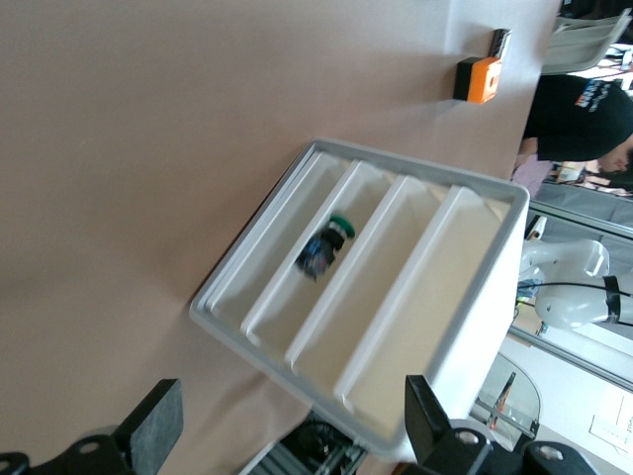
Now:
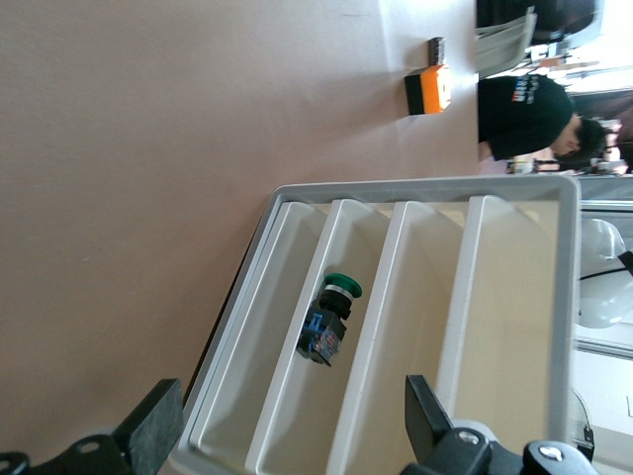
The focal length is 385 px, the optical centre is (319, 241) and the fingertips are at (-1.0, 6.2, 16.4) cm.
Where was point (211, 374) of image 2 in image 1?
[229, 264]
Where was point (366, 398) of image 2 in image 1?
[333, 308]
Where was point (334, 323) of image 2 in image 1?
[327, 251]
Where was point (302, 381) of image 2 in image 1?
[294, 286]
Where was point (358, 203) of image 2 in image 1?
[371, 167]
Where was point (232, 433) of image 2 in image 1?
[236, 308]
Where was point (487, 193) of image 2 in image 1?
[464, 185]
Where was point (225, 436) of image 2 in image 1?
[230, 308]
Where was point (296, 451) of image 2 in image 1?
[277, 329]
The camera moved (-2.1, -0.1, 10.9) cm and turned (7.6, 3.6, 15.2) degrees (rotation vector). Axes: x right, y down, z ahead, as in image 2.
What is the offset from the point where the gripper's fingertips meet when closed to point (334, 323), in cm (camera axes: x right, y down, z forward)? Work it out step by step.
Match in image 1: (327, 251)
Lens distortion: small
Corrected for the turn = (327, 251) rotated by (-7.6, -3.6, -15.2) degrees = (312, 303)
Parallax in x = 312 − 334 = -22 px
Pixels from centre = 312 − 319 = -7 px
Depth = (focal length × move right − pixels from centre × move ahead) ÷ parallax = (385 × (-2.1) − (-7) × 10.9) ÷ (-22) = (-808.5 − (-76.3)) ÷ (-22) = -732.2 ÷ (-22) = 33.3 cm
Right of the camera = (x − centre x) × depth ÷ focal length = (334 − 319) × 33.3 ÷ 385 = 1.3 cm
Down from the camera = (y − centre y) × depth ÷ focal length = (323 − 241) × 33.3 ÷ 385 = 7.1 cm
Offset = (right, down, depth) − fingertips = (1.3, 7.1, 33.3) − (-1.0, 6.2, 16.4) = (2.3, 0.9, 16.9) cm
Is that point where the fingertips would close? no
